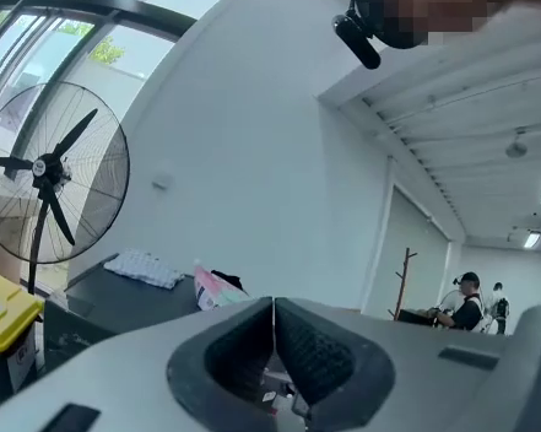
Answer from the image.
The point at (394, 163) closer than the point at (349, 109)? Yes or no?
No

Could you estimate how far the point at (188, 309) is from the camera, in m? No need to be exact.
Approximately 0.5 m

Give me the range from the camera to the point at (201, 127). Answer in m. No need to be exact.
Approximately 1.1 m

If I'm looking through this camera, how far away is the point at (287, 48), in m? No need to be exact.
Approximately 1.3 m

